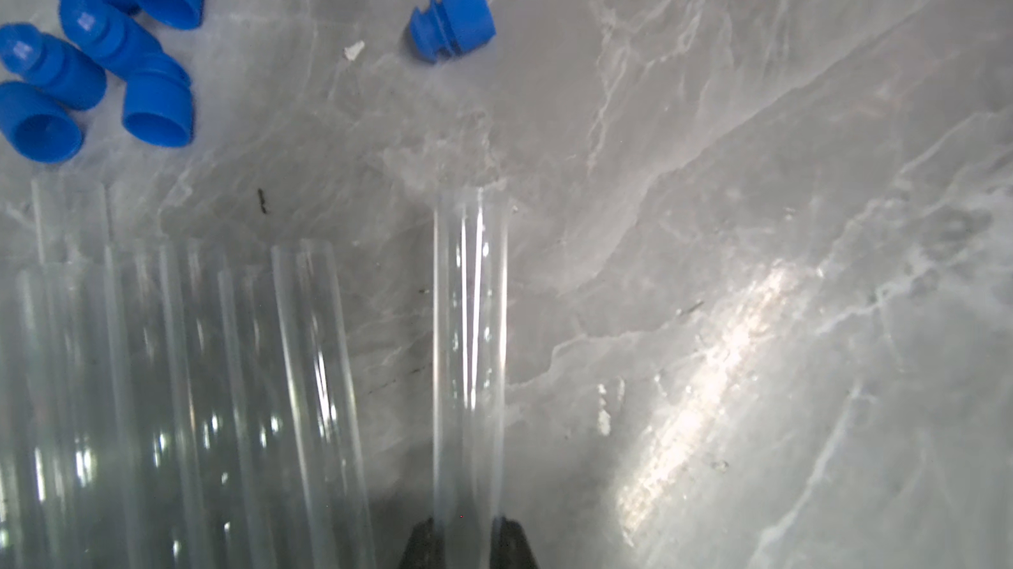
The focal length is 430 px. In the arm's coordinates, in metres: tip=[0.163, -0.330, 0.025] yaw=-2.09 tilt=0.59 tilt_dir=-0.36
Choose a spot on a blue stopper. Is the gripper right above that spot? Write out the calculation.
Blue stopper: pixel (37, 127)
Where the gripper would land: (483, 518)
Gap right in the picture ≈ -0.122 m
Gap up in the picture ≈ 0.099 m
Picture right, in the arm's axes = (cos(yaw), sin(yaw)) = (cos(-2.09), sin(-2.09)) = (-0.496, -0.868)
Picture up, in the arm's axes = (-sin(yaw), cos(yaw)) = (0.868, -0.496)
Move = gap right × picture right + gap up × picture up = -0.122 × (-0.496, -0.868) + 0.099 × (0.868, -0.496) = (0.146, 0.057) m
Goal = tip + move = (0.163, -0.330) + (0.146, 0.057) = (0.309, -0.273) m
Distance to move = √(0.146² + 0.057²) = 0.157 m
Lined up (within 0.02 m)? 0.157 ≥ 0.02, so no
